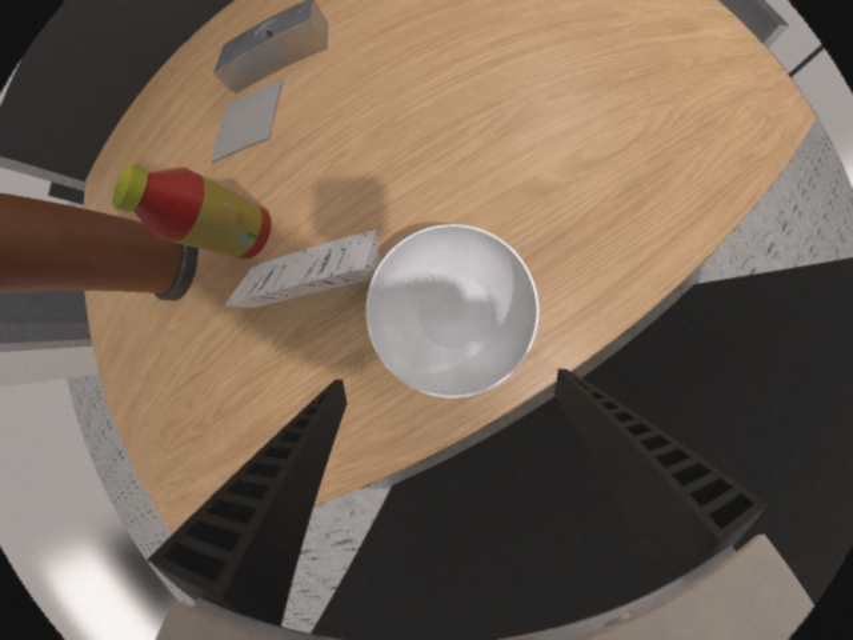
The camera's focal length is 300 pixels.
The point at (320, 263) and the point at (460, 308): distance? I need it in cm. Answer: 11
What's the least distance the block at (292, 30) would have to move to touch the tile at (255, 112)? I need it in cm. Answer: 2
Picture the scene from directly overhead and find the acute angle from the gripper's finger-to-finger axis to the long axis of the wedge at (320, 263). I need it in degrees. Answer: 8
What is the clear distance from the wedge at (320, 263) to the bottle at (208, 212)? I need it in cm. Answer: 1
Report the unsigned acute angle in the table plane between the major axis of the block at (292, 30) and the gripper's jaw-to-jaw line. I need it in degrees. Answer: 7
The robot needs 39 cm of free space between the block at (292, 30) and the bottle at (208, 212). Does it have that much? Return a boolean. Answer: False
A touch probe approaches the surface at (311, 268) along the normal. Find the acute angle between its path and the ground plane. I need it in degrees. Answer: 43
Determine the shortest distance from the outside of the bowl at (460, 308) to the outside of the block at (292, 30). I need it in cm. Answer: 29
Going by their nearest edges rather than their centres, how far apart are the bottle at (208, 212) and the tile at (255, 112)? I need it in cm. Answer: 8
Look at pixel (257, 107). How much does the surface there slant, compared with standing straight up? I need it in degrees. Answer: 90
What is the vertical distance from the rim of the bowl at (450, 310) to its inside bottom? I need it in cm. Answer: 4
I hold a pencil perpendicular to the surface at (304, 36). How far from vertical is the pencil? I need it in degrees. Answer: 90
